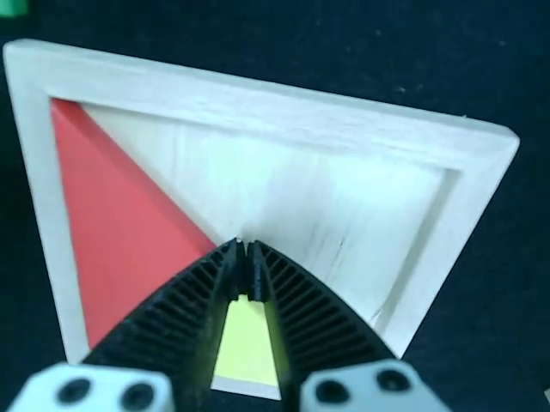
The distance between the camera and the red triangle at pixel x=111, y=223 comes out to 121 millimeters.
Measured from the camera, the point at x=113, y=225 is 121 millimeters away.
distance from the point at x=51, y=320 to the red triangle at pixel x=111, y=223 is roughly 68 millimeters
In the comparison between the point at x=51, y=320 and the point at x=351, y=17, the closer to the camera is the point at x=351, y=17.
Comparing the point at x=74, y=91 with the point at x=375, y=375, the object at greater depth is the point at x=74, y=91.
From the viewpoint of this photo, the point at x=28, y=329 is 161 millimeters away.
